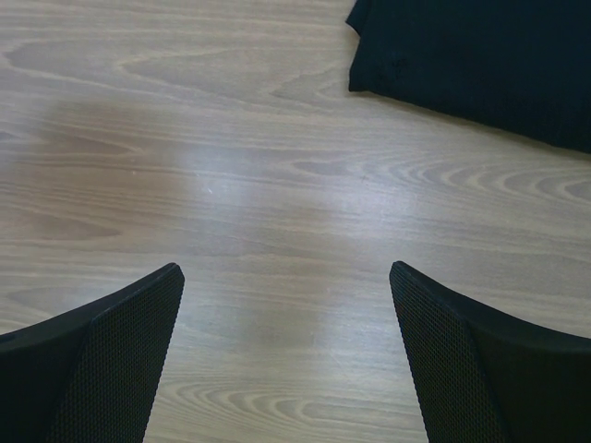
**For this image, determine the depth of the spot at pixel (516, 196). Measure in centimetres. Format: JSON**
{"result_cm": 30.1}

**How long would a straight line from the spot at pixel (227, 158) to the spot at pixel (400, 202) be (centimetres)? Format: JSON**
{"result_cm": 15.0}

**The spot at pixel (496, 17) is it farther from camera than the spot at pixel (347, 48)? Format: JSON**
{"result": false}

**How far apart are the spot at pixel (516, 196) and the spot at pixel (496, 17) in real space, point to point (centimetres)? Format: JSON**
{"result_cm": 13.8}

**How far into the scene is the spot at pixel (227, 158), counting from the camera (centimetres)? Format: JSON**
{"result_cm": 31.0}

**Can you tell how far the spot at pixel (344, 232) is from the camera (centimetres)? Format: JSON**
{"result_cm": 30.8}

